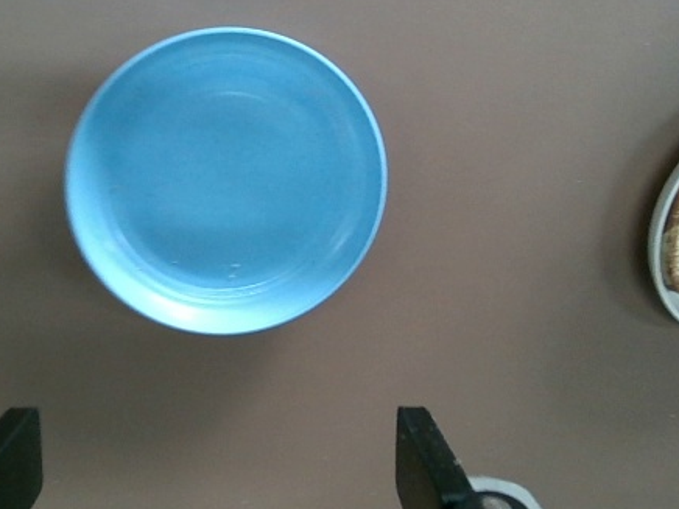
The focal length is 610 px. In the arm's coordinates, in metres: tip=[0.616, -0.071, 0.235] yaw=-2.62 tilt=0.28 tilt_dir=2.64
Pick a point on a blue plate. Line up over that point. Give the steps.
Blue plate: at (228, 176)
Where the gripper would land: (186, 172)
Error right in the picture ≈ 0.027 m
Error up in the picture ≈ -0.005 m
Picture right, in the arm's axes = (cos(yaw), sin(yaw)) = (cos(-2.62), sin(-2.62)) = (-0.867, -0.498)
Picture up, in the arm's axes = (-sin(yaw), cos(yaw)) = (0.498, -0.867)
Move = error right × picture right + error up × picture up = 0.027 × (-0.867, -0.498) + (-0.005) × (0.498, -0.867) = (-0.026, -0.009) m
Goal = tip + move = (0.616, -0.071) + (-0.026, -0.009) = (0.590, -0.080) m
Distance to move = √((-0.026)² + (-0.009)²) = 0.028 m
Lined up already (within 0.02 m)? 0.028 ≥ 0.02, so no
